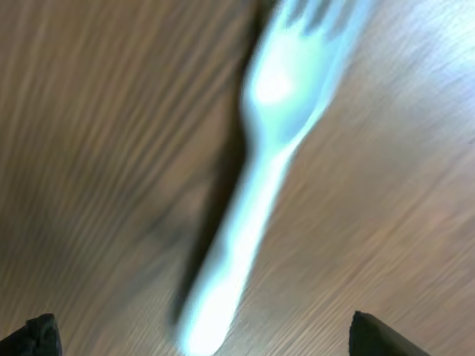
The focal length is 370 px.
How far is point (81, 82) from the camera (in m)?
0.111
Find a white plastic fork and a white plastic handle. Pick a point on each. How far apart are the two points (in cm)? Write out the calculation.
White plastic fork: pixel (315, 27), depth ≈ 10.1 cm
White plastic handle: pixel (207, 313), depth ≈ 14.7 cm
Offset in the image plane ≈ 9.9 cm
Depth offset = 14.7 - 10.1 = 4.6 cm
Distance = √(offset in the image plane² + depth offset²) = √(9.9² + 4.6²) = 10.9 cm
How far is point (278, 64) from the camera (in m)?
0.105
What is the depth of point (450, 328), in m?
0.170
